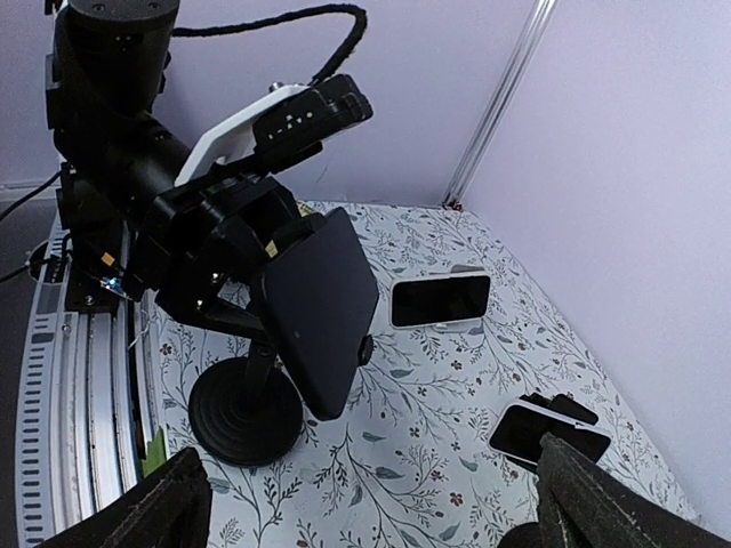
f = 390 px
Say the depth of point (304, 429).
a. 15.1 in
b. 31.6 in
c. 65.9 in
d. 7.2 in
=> a
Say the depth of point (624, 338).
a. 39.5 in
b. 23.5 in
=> b
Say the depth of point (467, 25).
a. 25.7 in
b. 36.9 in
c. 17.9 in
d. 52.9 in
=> a
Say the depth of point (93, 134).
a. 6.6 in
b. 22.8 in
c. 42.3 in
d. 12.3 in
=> a
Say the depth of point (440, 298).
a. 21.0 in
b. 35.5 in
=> a
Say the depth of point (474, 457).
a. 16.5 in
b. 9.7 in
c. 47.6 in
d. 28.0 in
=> a
